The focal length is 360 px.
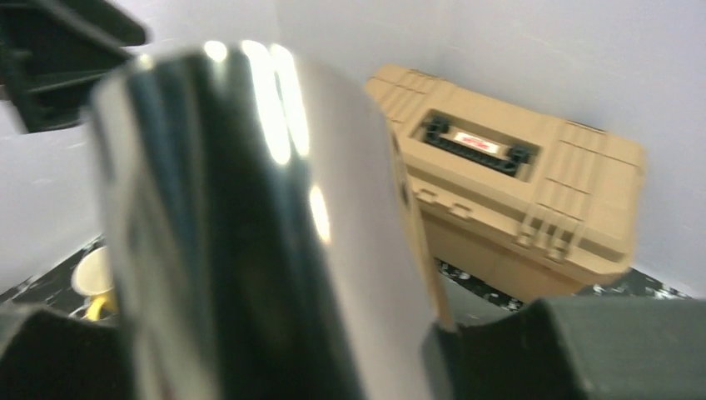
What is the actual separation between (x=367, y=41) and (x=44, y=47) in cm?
62.9

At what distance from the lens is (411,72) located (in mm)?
613

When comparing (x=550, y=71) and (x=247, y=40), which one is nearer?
(x=550, y=71)

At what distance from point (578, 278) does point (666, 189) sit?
0.251 m

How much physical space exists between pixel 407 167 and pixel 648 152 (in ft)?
1.202

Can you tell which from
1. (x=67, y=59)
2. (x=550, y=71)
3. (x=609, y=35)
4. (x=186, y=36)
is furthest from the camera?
(x=186, y=36)

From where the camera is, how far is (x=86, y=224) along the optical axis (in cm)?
68.2

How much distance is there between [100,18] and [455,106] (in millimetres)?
450

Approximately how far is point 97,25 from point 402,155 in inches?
13.72

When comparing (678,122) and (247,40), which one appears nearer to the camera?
(678,122)

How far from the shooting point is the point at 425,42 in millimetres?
654

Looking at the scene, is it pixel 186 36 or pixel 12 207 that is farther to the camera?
pixel 186 36

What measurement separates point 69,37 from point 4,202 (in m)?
0.555

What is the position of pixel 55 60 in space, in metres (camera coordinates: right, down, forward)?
(-0.156, -0.075, 0.187)

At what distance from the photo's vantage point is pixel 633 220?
1.397 ft

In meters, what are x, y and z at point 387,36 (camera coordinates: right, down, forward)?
(0.065, -0.323, 0.694)

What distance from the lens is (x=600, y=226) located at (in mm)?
414

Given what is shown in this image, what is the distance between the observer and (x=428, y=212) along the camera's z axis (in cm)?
53.7

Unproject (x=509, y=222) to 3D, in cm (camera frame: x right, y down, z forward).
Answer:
(19.5, 2.4, 45.1)

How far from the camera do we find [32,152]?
0.558 metres

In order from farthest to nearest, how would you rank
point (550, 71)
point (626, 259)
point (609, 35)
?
point (550, 71), point (609, 35), point (626, 259)

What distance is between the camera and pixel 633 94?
1.650ft

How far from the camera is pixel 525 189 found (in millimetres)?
449
